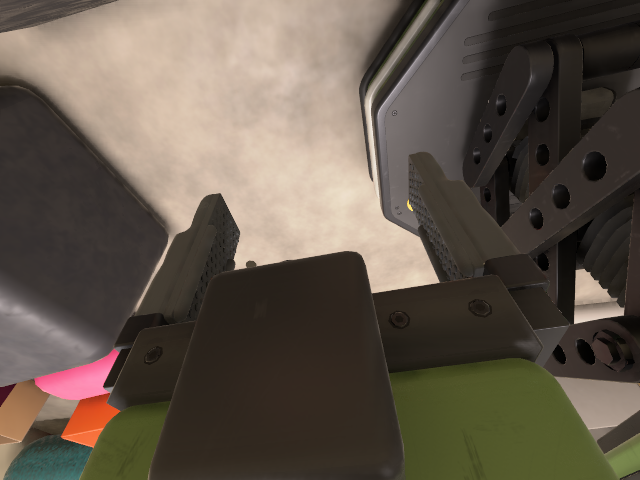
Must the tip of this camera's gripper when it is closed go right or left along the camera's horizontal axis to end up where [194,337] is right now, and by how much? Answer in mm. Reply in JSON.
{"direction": "left", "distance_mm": 19}

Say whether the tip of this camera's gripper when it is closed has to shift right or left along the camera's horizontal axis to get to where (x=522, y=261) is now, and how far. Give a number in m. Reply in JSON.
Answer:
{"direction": "right", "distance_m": 0.058}

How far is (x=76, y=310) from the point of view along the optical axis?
0.562 m

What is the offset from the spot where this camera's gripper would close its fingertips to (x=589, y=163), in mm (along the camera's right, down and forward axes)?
(226, -41, 91)

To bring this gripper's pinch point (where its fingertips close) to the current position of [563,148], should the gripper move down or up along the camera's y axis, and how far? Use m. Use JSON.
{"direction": "up", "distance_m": 0.072}

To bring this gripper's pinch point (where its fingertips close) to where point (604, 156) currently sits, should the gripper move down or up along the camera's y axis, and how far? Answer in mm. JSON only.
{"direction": "up", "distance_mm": 41}

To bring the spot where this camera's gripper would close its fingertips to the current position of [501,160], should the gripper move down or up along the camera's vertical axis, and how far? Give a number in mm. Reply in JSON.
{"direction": "up", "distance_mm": 87}

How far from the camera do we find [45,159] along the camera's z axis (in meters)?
0.590

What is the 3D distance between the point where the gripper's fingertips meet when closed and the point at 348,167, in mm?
661

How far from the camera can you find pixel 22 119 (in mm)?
571

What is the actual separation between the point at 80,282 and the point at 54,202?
0.165 meters

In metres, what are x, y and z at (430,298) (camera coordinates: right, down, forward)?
(0.026, 0.014, 0.070)

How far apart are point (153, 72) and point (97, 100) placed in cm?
15.2

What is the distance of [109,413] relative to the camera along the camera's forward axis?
1.156m

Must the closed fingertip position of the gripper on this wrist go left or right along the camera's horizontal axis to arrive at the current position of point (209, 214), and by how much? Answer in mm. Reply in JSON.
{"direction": "left", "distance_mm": 50}

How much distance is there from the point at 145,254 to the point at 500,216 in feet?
2.597

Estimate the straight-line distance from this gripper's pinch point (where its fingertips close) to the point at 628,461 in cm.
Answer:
25.9

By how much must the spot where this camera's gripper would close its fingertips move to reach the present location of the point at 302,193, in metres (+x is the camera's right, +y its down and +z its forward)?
(-0.048, -0.109, 0.682)

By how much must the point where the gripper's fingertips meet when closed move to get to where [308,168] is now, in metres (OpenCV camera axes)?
(-0.029, -0.167, 0.631)

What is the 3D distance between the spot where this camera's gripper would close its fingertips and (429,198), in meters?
0.061
